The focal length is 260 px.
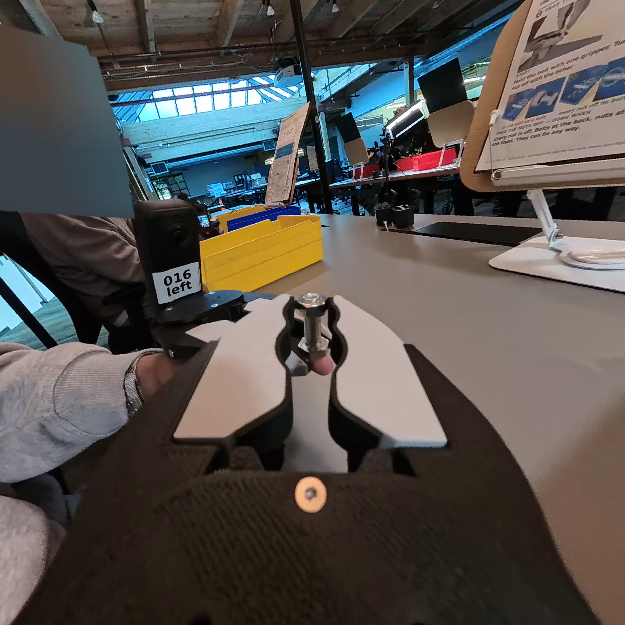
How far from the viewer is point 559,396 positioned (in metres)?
0.214

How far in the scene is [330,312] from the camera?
120 mm

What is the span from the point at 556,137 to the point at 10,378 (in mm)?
615

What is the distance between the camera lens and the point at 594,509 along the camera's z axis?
0.492ft

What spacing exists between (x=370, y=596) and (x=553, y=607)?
0.093ft

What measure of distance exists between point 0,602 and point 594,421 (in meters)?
0.411

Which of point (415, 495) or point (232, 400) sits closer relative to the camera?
point (415, 495)

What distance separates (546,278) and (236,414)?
46.4 centimetres

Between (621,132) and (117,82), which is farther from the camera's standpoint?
(117,82)

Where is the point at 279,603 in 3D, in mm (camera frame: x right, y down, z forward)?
(-5, 43, 38)

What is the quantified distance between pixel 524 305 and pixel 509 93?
0.282m

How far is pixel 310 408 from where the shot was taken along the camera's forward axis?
0.847ft

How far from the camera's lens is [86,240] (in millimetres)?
829

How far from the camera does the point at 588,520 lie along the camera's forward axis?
0.146 m

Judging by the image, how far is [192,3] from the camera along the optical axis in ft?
12.772

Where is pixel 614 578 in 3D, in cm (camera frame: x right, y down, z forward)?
(14.5, 12.9, 12.7)

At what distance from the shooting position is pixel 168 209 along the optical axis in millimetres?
195

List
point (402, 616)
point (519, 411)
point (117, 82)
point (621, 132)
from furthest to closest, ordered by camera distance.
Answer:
point (117, 82)
point (621, 132)
point (519, 411)
point (402, 616)

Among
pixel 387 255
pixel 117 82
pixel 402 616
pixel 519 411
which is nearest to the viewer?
pixel 402 616

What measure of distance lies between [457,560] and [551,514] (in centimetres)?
17.5

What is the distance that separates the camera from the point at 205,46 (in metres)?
4.832

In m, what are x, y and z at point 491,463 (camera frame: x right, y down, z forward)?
(0.041, 0.035, 0.060)

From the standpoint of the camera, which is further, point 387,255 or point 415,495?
point 387,255
